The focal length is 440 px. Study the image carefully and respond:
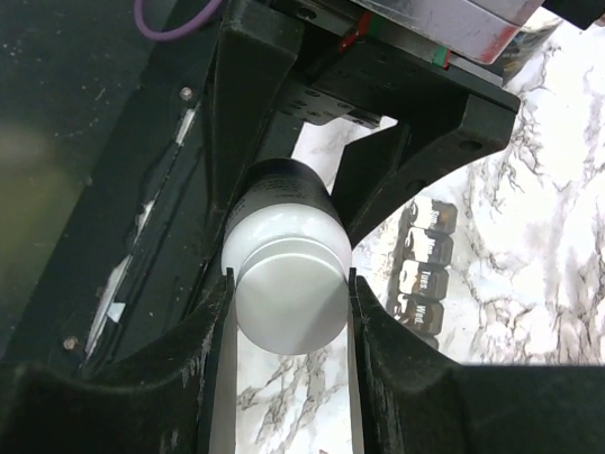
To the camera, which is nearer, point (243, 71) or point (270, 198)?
point (243, 71)

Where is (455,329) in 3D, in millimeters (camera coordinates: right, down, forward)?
(132, 88, 374)

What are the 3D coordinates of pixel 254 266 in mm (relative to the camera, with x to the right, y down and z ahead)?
(-15, 13, 140)

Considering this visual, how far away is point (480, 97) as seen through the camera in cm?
14.0

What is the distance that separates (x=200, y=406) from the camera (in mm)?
86

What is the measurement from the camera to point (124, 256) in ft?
1.237

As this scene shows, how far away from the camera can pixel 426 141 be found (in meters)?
0.153

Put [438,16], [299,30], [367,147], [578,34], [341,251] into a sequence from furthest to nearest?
[578,34], [367,147], [341,251], [299,30], [438,16]

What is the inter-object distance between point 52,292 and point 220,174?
0.273 meters

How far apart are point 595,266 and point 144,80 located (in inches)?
17.79

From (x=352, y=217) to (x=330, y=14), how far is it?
0.086 meters

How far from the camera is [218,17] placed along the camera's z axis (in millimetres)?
428

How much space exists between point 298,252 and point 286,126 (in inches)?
11.60

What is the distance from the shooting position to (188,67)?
0.421 m

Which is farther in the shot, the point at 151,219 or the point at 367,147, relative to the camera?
the point at 151,219

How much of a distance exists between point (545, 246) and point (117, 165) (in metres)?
0.394

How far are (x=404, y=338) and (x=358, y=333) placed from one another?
0.048 feet

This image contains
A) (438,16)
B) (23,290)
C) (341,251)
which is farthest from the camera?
(23,290)

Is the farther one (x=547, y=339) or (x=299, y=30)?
(x=547, y=339)

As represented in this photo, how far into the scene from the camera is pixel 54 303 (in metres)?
0.365

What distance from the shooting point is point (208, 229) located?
193 mm

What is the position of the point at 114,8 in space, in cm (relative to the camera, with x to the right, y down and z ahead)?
(-18.5, -21.5, 43.7)

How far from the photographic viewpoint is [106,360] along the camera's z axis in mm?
359
